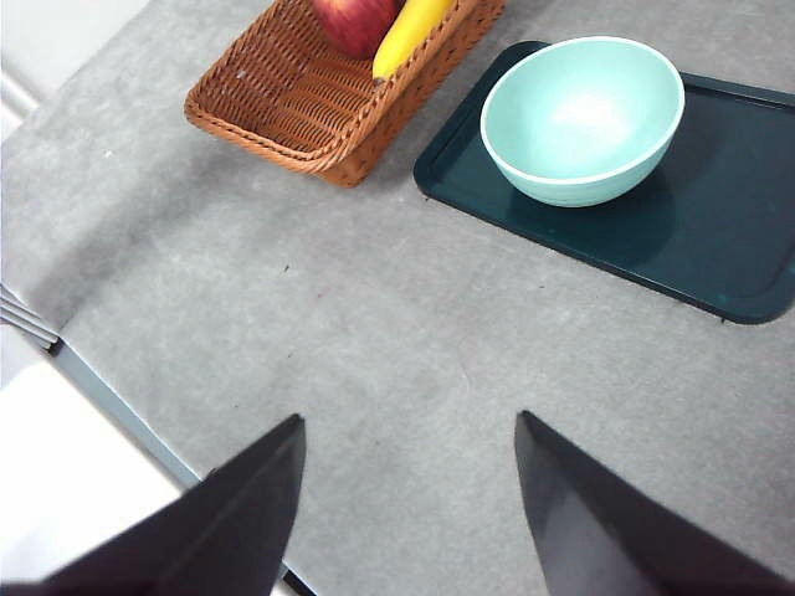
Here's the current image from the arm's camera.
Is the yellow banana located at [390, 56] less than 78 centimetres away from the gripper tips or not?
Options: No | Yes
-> Yes
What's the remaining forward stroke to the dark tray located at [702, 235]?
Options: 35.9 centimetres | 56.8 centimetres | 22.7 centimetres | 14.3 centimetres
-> 22.7 centimetres
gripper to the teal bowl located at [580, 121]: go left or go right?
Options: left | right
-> right
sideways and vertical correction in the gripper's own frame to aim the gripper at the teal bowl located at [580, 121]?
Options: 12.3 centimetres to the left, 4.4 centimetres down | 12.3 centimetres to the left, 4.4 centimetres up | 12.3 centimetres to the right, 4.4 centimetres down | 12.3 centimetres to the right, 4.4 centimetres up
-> 12.3 centimetres to the right, 4.4 centimetres up
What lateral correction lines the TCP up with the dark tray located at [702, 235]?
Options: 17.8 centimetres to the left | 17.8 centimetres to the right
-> 17.8 centimetres to the right
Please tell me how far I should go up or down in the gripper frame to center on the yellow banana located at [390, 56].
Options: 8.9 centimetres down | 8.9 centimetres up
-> 8.9 centimetres up
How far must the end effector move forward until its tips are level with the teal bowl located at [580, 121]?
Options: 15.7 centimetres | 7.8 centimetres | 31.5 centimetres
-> 31.5 centimetres
